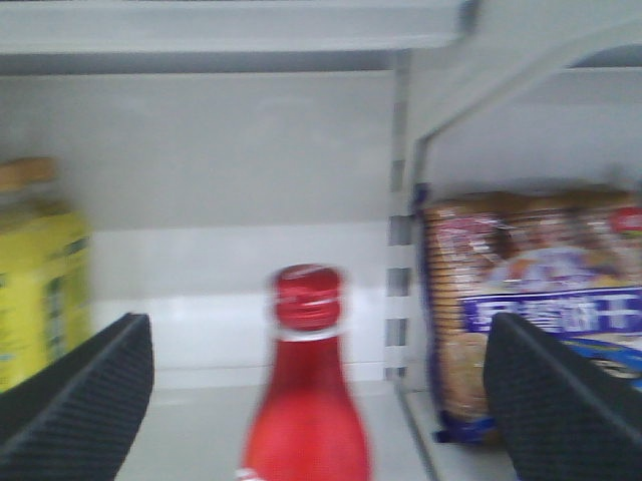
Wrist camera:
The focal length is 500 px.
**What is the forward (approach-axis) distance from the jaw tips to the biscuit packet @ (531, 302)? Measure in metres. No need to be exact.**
Around 0.22 metres to go.

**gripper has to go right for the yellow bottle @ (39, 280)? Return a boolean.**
false

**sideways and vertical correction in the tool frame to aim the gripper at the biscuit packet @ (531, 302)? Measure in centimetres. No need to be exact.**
Shift 15 centimetres to the right and 11 centimetres down.

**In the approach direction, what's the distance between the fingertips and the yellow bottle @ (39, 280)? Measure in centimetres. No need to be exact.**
Roughly 20 centimetres ahead of the tips.

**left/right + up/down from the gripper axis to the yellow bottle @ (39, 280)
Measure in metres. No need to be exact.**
The alignment correction needed for the yellow bottle @ (39, 280) in gripper coordinates is 0.19 metres to the left and 0.08 metres down.

